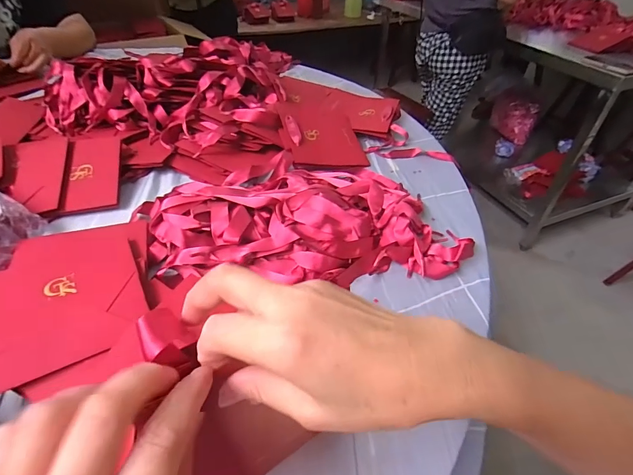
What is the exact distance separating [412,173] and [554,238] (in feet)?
4.86

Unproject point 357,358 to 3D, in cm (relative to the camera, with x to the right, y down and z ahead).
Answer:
(1.8, 5.2, 15.1)

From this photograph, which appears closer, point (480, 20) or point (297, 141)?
point (297, 141)

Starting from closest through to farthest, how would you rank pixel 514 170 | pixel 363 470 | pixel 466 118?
pixel 363 470
pixel 514 170
pixel 466 118

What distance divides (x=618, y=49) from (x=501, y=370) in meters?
1.66

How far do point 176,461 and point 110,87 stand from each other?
0.65m

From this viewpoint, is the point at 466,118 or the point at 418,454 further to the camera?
the point at 466,118

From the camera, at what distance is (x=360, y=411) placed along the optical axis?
6.04 inches

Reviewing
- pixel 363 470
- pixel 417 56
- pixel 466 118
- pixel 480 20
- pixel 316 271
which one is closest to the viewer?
pixel 363 470

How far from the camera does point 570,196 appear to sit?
60.93 inches

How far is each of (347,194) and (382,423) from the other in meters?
0.34

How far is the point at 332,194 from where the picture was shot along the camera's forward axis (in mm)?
448

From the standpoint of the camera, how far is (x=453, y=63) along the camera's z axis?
1.41m

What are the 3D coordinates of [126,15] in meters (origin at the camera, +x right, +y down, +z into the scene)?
(-0.931, -1.085, 1.729)

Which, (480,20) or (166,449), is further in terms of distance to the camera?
(480,20)

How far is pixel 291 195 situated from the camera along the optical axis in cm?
44.9

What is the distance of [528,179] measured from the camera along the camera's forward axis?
1.69m

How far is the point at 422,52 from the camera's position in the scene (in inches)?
58.93

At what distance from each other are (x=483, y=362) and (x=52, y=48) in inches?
45.21

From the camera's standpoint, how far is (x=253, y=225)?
1.394ft

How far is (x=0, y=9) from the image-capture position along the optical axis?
95.8 centimetres

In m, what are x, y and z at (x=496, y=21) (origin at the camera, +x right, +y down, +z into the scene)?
(0.655, -0.786, 1.287)

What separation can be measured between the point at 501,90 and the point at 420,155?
1.82 m
